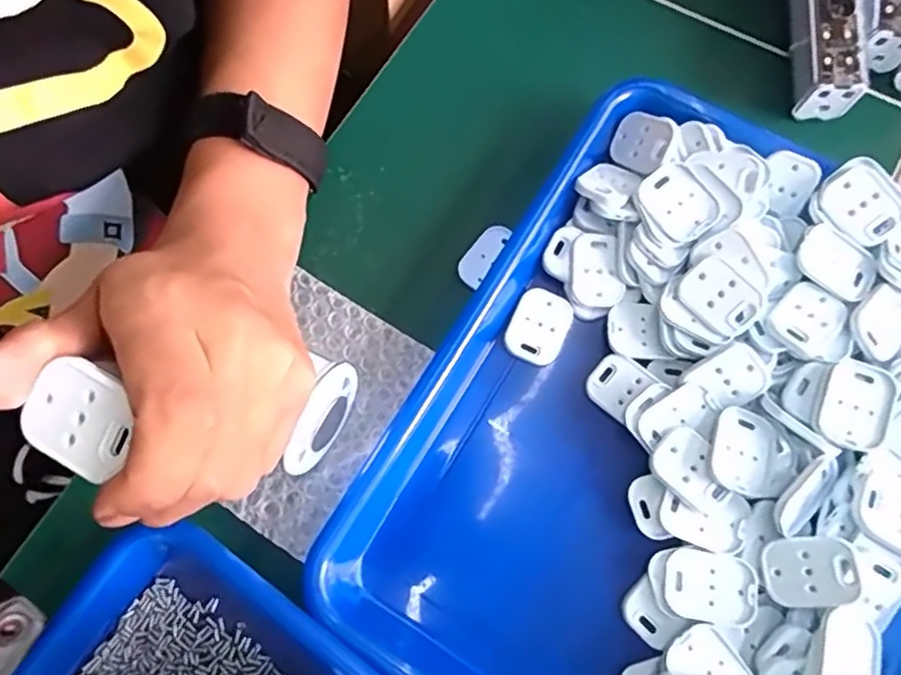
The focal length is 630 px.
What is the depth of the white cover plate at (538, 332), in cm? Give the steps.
Opposite edges: (553, 293), (524, 361)
Actual span: about 4.0 cm
Span in the image = sqrt((553 - 524)^2 + (361 - 293)^2) = 74 px
Depth = focal length * actual span / span in the image = 630 * 4.0 / 74 = 34.1 cm
